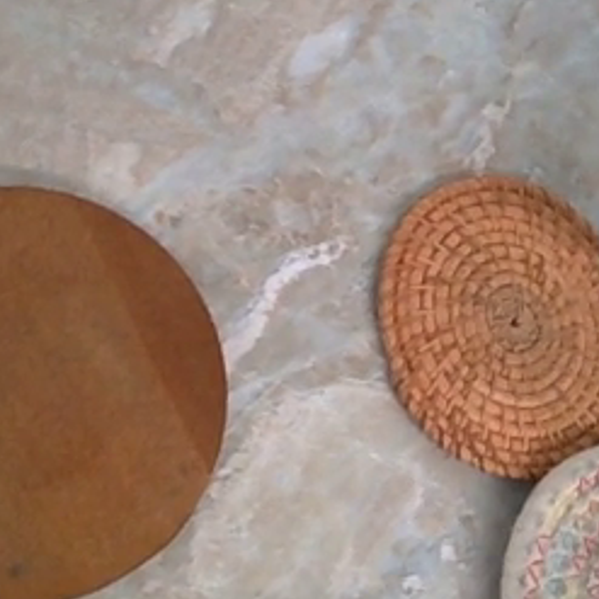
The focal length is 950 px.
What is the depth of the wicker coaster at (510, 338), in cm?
32.0
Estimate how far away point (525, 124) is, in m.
0.358
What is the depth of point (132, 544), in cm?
24.6
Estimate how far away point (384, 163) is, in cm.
32.7
